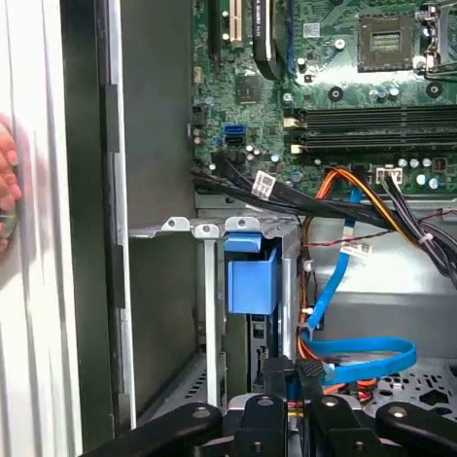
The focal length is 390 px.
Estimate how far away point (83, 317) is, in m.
0.188
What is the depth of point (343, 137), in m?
0.301
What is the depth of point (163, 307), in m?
0.276
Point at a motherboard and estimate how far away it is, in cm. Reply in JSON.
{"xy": [314, 82], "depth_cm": 31.1}
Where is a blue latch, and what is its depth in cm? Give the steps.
Pixel: (252, 277)
Edges: (251, 233), (251, 313)
Apparent span = 313 - 233 = 80 px
Physical span: about 3.9 cm
Depth = focal length * physical span / apparent span = 390 * 3.9 / 80 = 19.0 cm
